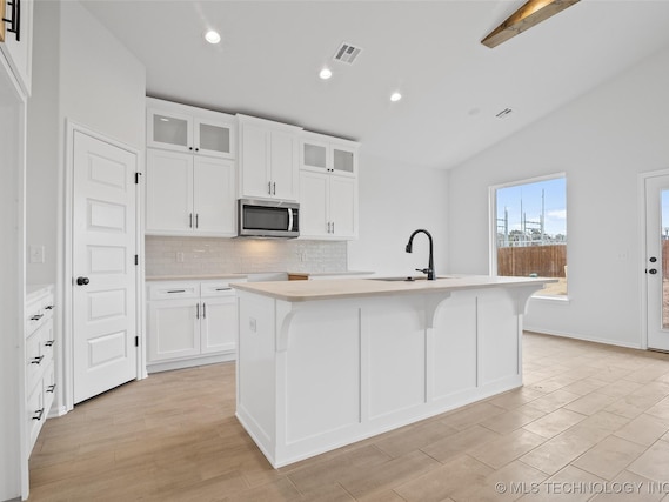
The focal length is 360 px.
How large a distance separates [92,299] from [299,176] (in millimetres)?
2558

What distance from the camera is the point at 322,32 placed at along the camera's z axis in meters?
3.21

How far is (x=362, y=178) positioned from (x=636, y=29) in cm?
344

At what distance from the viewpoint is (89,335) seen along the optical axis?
2783mm

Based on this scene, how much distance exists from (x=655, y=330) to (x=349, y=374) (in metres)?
4.12

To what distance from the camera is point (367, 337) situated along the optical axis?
6.86 feet

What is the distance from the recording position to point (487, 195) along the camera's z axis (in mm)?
5886

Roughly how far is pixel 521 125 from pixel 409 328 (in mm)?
4393

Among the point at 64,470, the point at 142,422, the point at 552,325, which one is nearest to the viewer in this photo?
the point at 64,470

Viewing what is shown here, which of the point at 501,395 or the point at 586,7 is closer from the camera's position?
the point at 501,395

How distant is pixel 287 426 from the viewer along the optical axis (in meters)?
1.87

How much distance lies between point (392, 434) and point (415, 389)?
0.32 metres

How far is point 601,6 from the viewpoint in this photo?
11.2 feet

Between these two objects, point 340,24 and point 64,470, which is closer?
point 64,470

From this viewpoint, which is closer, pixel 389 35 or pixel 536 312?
pixel 389 35

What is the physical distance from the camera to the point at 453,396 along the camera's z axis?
2.52 metres

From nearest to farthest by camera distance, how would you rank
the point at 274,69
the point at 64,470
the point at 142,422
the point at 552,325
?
the point at 64,470 → the point at 142,422 → the point at 274,69 → the point at 552,325

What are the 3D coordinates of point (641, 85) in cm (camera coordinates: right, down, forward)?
(357, -193, 421)

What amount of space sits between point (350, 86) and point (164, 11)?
1894mm

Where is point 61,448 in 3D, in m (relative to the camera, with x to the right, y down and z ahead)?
(-1.54, 1.12, 2.04)

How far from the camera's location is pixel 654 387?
9.71 feet

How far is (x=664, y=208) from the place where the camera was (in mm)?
4067

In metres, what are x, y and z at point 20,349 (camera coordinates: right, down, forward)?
(-1.38, 0.43, 1.58)
